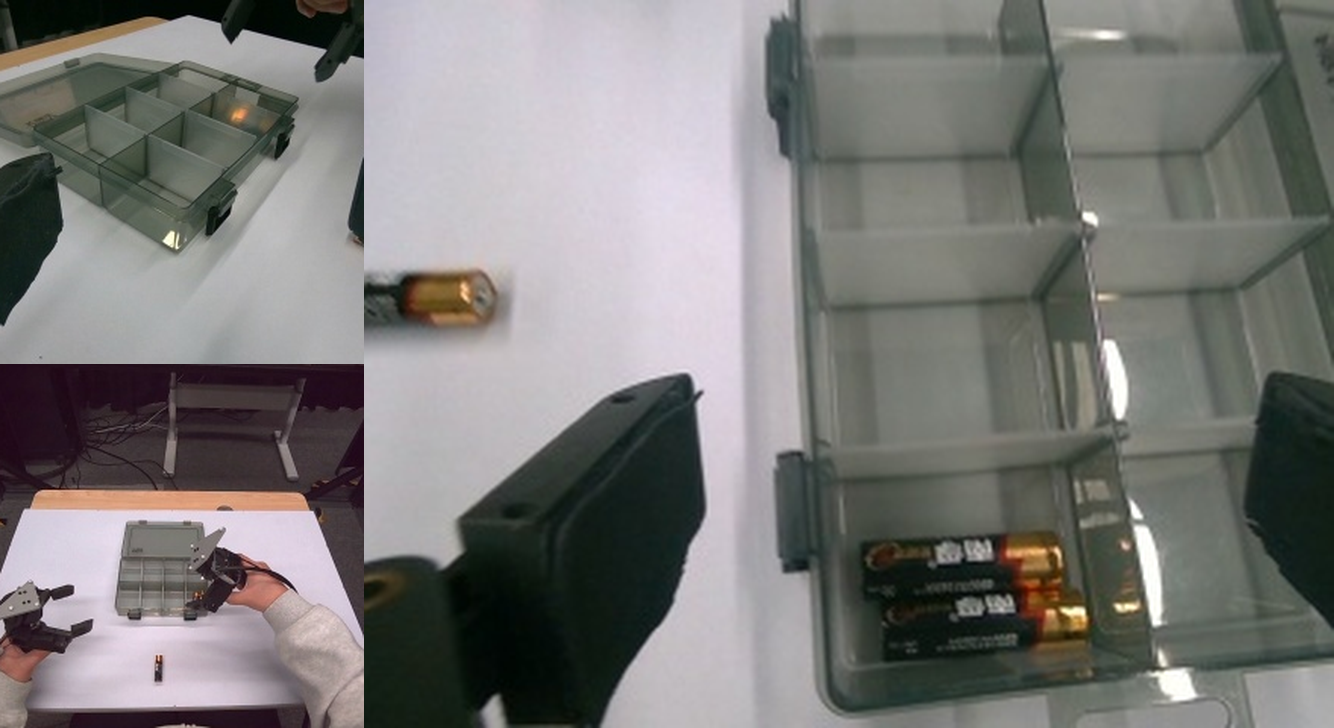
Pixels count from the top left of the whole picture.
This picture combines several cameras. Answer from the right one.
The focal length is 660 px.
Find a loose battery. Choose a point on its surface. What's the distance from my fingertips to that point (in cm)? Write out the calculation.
Where the fingertips would meet: pixel (966, 414), depth ≈ 11.2 cm
Loose battery: pixel (389, 298), depth ≈ 16.4 cm
Ahead = object depth − fingertip depth = 16.4 − 11.2 = 5.2 cm
Right of the fingertips ≈ -14.0 cm
Down from the fingertips ≈ -2.5 cm
Distance = √(ahead² + right² + down²) = √(5.2² + (-14.0)² + (-2.5)²) = 15.1 cm
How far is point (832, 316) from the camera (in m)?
0.184
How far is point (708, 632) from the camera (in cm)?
16.0
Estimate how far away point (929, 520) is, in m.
0.171
